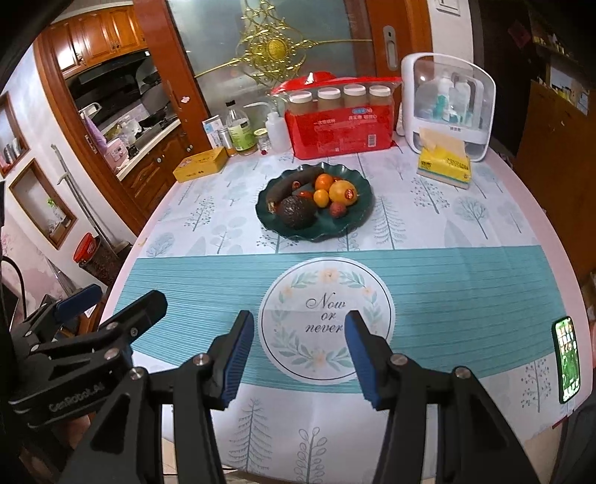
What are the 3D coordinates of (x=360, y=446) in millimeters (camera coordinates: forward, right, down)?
(201, 77, 236)

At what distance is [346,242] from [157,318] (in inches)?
13.18

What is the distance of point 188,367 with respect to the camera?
0.071m

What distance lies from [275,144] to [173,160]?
1396mm

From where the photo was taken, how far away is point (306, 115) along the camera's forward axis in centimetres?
46.9

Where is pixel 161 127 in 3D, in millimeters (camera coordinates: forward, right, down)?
(1425, -1151, -1078)

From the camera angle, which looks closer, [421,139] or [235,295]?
[235,295]

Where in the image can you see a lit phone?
[567,359]

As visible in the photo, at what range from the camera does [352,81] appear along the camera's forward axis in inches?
16.47

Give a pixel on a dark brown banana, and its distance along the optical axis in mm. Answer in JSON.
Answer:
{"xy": [287, 186], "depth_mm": 446}

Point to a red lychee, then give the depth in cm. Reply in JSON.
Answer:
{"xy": [338, 209], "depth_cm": 40.8}

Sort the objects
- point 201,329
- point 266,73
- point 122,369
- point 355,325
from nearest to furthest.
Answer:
point 122,369 → point 355,325 → point 201,329 → point 266,73

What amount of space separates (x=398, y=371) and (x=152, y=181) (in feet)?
5.824

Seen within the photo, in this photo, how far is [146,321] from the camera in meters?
0.105

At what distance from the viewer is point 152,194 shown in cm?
134.6

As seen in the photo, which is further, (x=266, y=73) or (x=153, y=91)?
(x=153, y=91)

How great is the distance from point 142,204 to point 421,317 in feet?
5.362

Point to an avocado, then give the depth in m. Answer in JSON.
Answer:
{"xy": [296, 212], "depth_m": 0.393}

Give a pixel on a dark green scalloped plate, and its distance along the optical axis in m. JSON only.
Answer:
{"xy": [335, 229], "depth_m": 0.402}

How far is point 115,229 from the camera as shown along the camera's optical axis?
1.212m

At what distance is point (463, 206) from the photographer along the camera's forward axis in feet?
1.284

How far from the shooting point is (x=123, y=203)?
1048mm
